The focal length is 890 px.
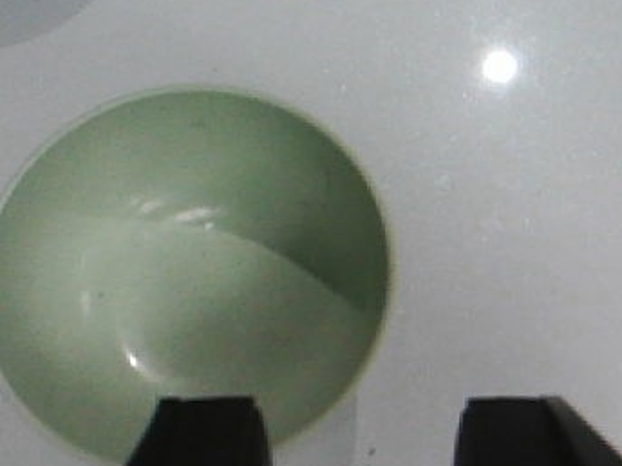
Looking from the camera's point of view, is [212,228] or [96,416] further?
[212,228]

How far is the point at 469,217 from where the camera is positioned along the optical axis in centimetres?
35.3

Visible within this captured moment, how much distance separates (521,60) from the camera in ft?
1.24

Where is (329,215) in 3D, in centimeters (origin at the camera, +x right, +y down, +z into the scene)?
(0.7, -0.6, 31.2)

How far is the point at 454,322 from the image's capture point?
338 mm

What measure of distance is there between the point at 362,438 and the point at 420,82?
0.15 meters

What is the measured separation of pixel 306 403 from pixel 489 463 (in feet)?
0.64

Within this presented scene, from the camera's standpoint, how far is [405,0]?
1.275 feet

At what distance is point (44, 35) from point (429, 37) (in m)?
0.17

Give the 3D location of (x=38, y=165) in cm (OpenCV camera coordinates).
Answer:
(-8.9, -2.2, 29.7)

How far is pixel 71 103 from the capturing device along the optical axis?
376mm

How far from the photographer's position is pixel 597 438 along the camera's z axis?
0.10 metres

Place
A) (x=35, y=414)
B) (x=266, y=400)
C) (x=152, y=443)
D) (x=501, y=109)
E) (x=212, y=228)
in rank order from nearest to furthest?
1. (x=152, y=443)
2. (x=35, y=414)
3. (x=266, y=400)
4. (x=212, y=228)
5. (x=501, y=109)

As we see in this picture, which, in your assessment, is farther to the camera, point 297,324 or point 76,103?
point 76,103

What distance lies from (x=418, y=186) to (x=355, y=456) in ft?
0.36

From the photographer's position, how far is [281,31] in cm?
38.5

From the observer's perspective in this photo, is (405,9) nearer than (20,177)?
No

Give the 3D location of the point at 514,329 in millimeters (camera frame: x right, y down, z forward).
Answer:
(78, 37, 337)

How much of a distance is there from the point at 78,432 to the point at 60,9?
0.20 m

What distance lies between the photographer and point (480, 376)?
33.1 cm

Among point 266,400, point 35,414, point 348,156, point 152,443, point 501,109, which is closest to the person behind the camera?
point 152,443

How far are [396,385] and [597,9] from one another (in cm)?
18.7

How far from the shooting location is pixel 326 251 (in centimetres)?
31.9
